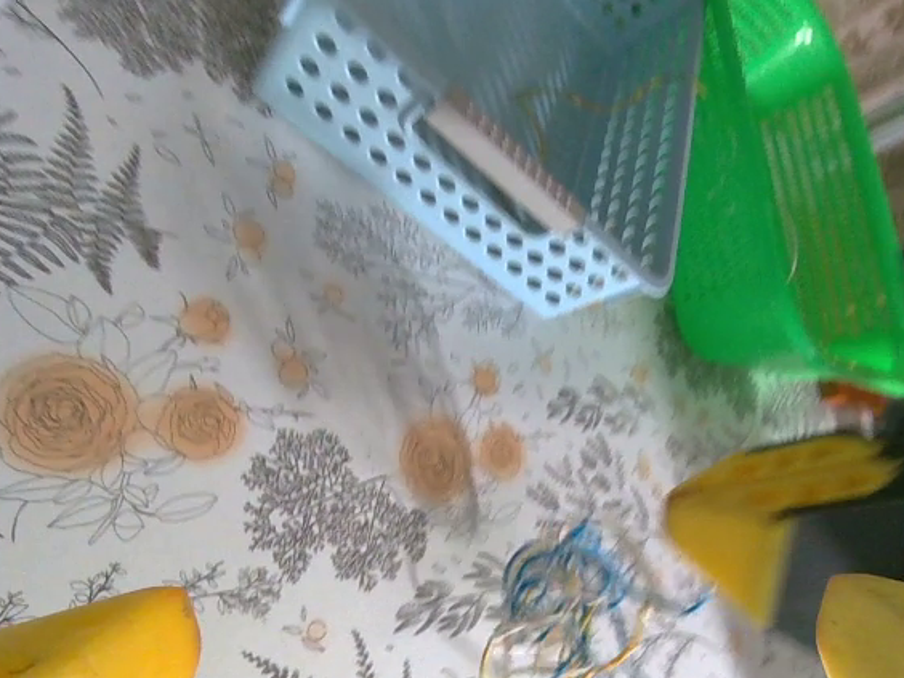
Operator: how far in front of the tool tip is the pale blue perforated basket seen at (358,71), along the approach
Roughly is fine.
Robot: Still 21 centimetres.
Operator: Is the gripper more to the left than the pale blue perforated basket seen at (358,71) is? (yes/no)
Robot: no
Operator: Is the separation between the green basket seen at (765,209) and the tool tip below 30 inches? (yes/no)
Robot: yes
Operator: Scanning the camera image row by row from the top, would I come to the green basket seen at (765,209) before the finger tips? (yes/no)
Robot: Yes.
